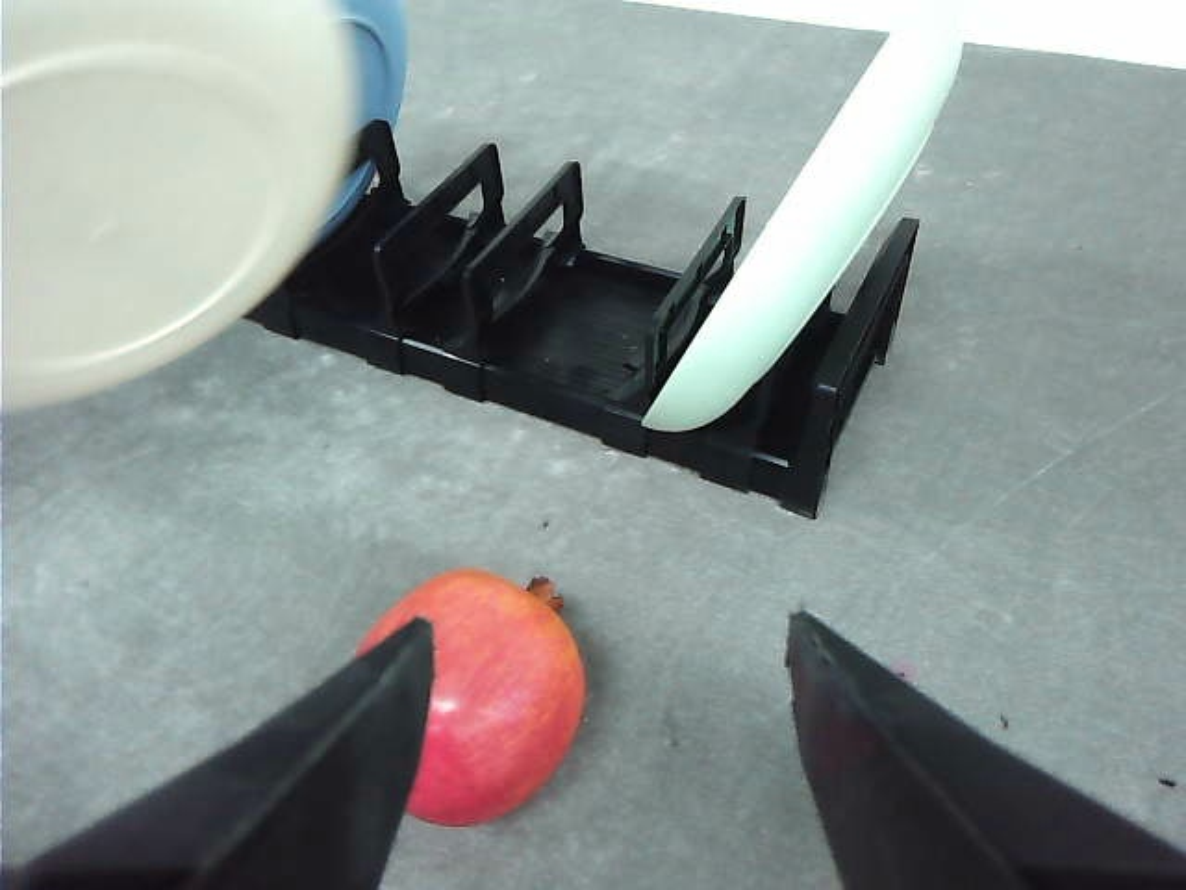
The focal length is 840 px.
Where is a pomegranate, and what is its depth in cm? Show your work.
Location: (492, 696)
Edges: (443, 573), (517, 806)
Apparent size = √((517 − 443)² + (806 − 573)²) = 244 px
Actual size ≈ 7.7 cm
Depth = focal length × actual size ÷ apparent size = 840 × 7.7 ÷ 244 = 26.5 cm
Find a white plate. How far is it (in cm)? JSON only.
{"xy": [149, 184], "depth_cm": 26.8}
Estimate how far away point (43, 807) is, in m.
0.306
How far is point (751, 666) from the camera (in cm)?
32.1
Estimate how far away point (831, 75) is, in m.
0.611
